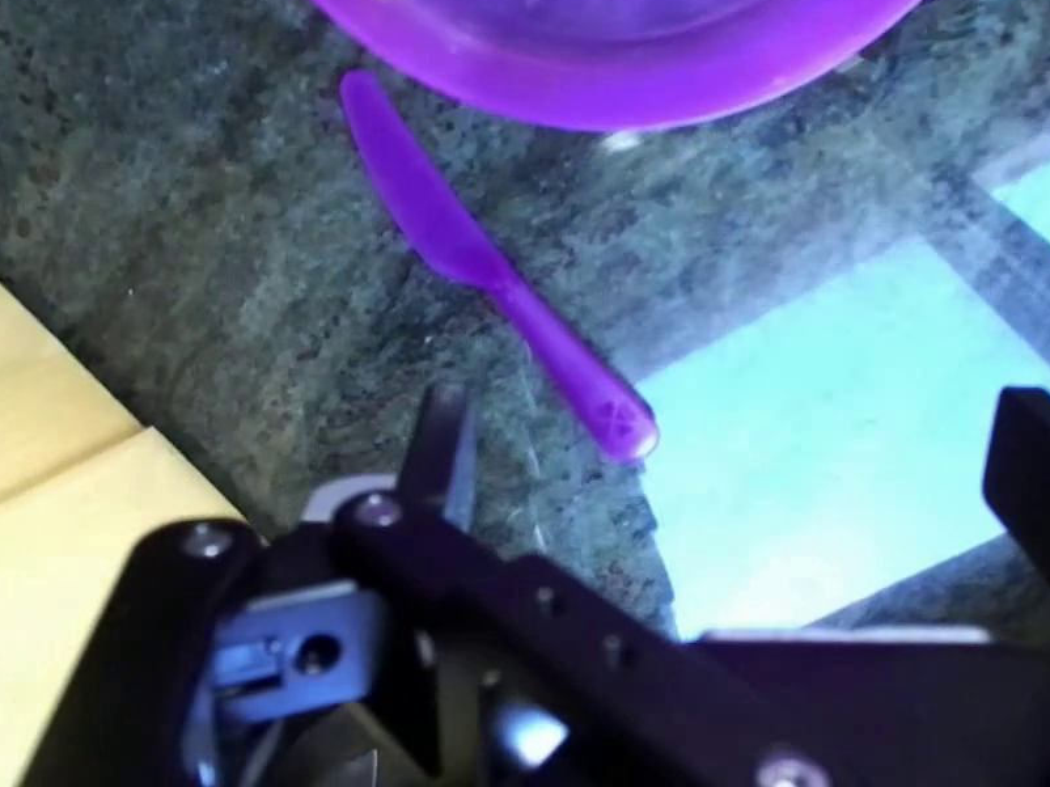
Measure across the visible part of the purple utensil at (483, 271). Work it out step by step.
Real size ~ 16.7 cm
Endpoints: (341, 100), (641, 460)
Size in the image = sqrt((641 - 341)**2 + (460 - 100)**2) = 469 px
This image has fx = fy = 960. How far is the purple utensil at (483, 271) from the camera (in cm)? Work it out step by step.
Depth = focal length * real size / size in the image = 960 * 16.7 / 469 = 34.2 cm
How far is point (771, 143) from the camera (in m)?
0.310
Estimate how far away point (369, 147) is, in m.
0.298
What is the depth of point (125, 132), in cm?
29.3
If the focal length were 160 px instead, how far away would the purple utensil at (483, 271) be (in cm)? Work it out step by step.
Depth = focal length * real size / size in the image = 160 * 16.7 / 469 = 5.7 cm
